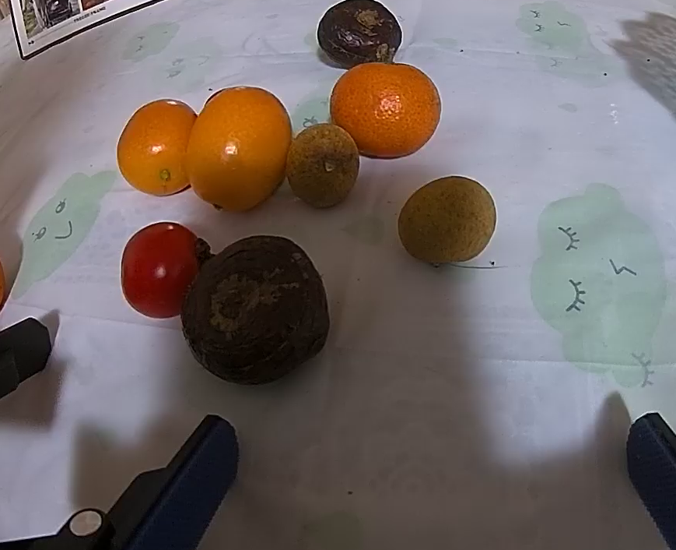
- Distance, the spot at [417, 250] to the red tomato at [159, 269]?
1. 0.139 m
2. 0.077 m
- 2
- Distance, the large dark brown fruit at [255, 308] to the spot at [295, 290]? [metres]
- 0.011 m
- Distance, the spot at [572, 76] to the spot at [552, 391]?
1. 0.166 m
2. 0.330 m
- 1
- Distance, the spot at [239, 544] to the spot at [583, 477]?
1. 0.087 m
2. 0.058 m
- 1
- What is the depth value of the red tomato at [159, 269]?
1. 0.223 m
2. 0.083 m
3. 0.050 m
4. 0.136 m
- 4
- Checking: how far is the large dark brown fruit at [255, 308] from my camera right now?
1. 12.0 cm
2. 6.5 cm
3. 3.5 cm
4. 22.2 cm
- 1
